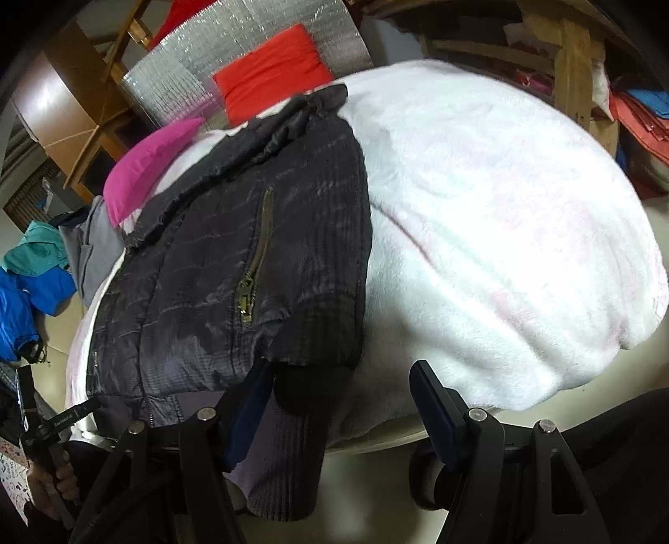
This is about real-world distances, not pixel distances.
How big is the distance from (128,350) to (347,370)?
0.832 feet

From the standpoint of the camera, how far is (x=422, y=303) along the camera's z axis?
0.448 ft

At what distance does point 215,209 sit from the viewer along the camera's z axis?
0.265 meters

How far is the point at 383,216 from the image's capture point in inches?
6.90

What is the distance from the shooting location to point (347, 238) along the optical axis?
0.143 m

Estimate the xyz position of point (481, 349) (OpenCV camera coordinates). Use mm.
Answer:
(74, 29, 118)

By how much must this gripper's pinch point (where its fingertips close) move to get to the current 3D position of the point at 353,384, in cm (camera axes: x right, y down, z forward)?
(0.6, 1.2, 0.5)

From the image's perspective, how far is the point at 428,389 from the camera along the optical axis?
9.1 centimetres

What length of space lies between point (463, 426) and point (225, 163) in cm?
35.8

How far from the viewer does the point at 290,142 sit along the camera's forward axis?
273mm

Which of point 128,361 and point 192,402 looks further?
point 128,361

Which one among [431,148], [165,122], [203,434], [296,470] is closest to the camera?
[203,434]

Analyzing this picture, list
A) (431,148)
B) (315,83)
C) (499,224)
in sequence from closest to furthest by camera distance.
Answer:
1. (499,224)
2. (431,148)
3. (315,83)

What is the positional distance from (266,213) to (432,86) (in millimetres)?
360

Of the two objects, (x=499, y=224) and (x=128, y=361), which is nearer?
(x=499, y=224)

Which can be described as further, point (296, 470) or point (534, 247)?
point (534, 247)

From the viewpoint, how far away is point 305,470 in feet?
0.304

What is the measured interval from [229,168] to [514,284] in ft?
1.101

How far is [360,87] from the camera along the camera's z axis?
1.324 feet

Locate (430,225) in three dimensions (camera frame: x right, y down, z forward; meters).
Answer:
(0.060, -0.045, 0.157)

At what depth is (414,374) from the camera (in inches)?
4.24

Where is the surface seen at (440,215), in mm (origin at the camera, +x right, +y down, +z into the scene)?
(69, -54, 159)

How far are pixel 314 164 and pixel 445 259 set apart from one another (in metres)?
0.139

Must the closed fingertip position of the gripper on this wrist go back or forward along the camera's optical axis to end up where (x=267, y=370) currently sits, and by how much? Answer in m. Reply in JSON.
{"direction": "back", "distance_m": 0.021}

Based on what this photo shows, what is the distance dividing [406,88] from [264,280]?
40.9cm

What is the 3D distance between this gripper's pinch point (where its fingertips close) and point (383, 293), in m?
0.048

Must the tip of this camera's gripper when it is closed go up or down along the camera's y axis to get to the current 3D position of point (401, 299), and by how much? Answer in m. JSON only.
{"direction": "up", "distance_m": 0.034}
